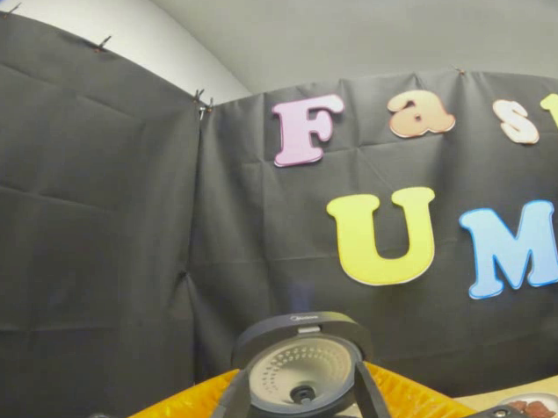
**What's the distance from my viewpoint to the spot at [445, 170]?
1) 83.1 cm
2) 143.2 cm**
1

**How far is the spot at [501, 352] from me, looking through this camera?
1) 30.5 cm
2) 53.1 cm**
2

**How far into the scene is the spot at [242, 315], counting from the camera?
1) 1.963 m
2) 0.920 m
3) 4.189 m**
2

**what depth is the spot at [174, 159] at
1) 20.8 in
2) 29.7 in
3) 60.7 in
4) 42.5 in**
4

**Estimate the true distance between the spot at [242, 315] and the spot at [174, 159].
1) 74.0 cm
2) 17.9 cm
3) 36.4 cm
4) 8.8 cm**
1

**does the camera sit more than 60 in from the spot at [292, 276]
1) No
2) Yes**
1

